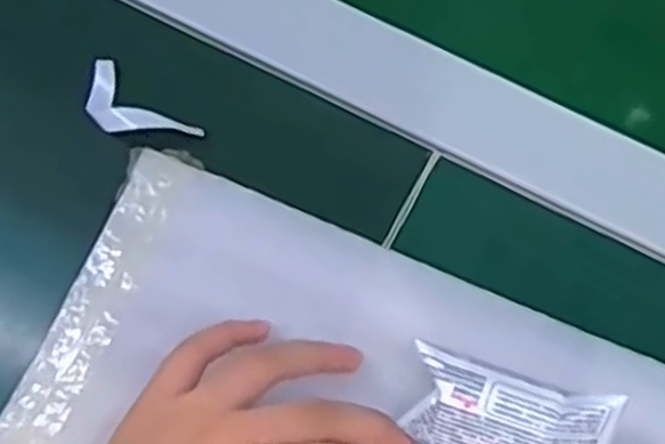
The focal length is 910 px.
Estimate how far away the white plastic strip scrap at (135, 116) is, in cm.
45.3
